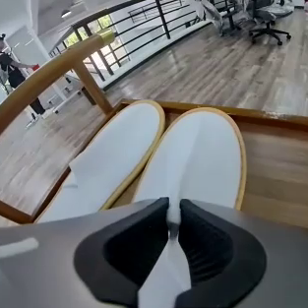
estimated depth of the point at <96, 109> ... 1.8 m
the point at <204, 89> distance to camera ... 1.3 m
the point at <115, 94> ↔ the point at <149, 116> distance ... 1.9 m
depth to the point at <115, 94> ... 1.9 m
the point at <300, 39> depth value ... 1.1 m
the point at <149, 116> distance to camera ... 0.2 m
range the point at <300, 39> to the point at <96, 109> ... 3.1 m
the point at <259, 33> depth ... 1.3 m
